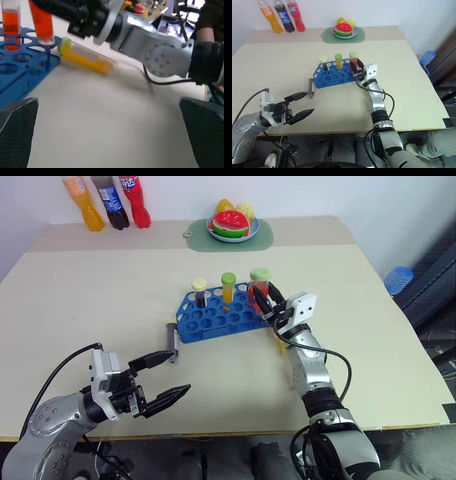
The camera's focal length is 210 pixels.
Question: How far is the surface at [134, 35] from me, looking through this camera, in cm? Round it.
Answer: 31 cm.

Question: Estimate the distance from the camera to the surface at [138, 52]. Answer in cm. Round it.
Answer: 32 cm.

Question: Depth to the yellow test tube at [85, 58], please. Answer in cm. Round it.
Answer: 37 cm.

Question: What's the depth of the surface at [181, 55] in this frame, in cm? Round it.
Answer: 31 cm.

Question: Give the depth of the surface at [205, 15] relative to the camera. Answer in cm. Round it.
Answer: 106 cm.

Question: How far back from the lens is the surface at [36, 88], in cm? Round it.
Answer: 30 cm.

Question: Report the depth value at the surface at [82, 79]. Answer in cm. Round it.
Answer: 34 cm.

